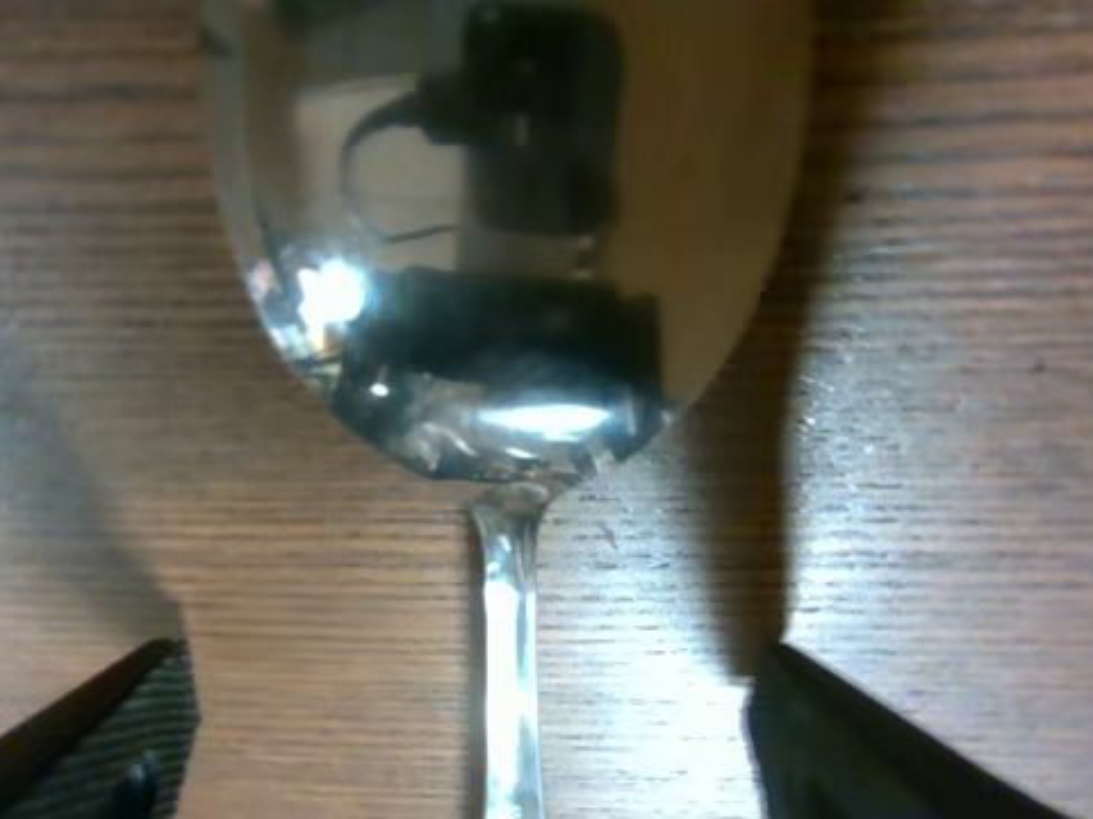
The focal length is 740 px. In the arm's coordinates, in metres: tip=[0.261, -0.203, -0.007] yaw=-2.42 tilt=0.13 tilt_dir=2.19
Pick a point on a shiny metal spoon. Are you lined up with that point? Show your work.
Shiny metal spoon: pixel (506, 162)
Going straight down, the gripper lands at: (461, 653)
Error right in the image ~ 0.004 m
Error up in the image ~ 0.067 m
Image right, in the arm's axes = (cos(yaw), sin(yaw)) = (cos(-2.42), sin(-2.42)) = (-0.751, -0.661)
Image up, in the arm's axes = (-sin(yaw), cos(yaw)) = (0.661, -0.751)
Move = error right * image right + error up * image up = 0.004 * (-0.751, -0.661) + 0.067 * (0.661, -0.751) = (0.041, -0.053) m
Target = tip + move = (0.261, -0.203) + (0.041, -0.053) = (0.302, -0.256) m
Length of the move = sqrt(0.041**2 + (-0.053)**2) = 0.067 m
Lined up (within 0.02 m)? 0.067 >= 0.02, so no
